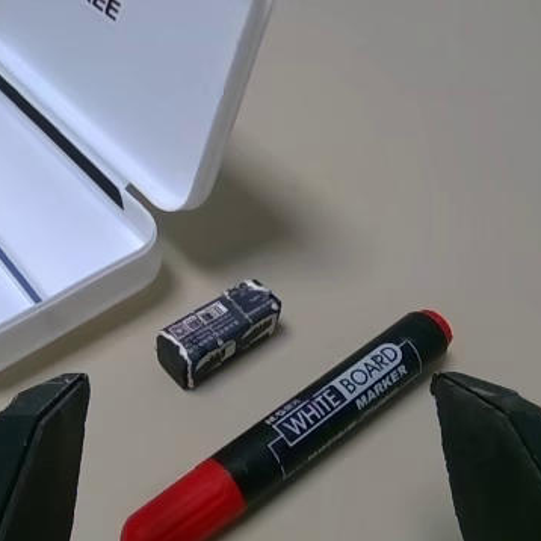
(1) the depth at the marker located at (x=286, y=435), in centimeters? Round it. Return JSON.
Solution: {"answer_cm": 17}
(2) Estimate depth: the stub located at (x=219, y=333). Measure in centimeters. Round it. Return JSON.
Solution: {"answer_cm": 19}
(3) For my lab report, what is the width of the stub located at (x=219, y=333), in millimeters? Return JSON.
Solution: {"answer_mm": 19}
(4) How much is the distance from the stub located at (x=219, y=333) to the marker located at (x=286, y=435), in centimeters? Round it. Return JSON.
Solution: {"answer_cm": 4}
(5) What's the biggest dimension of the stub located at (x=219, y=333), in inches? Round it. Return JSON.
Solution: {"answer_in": 2}
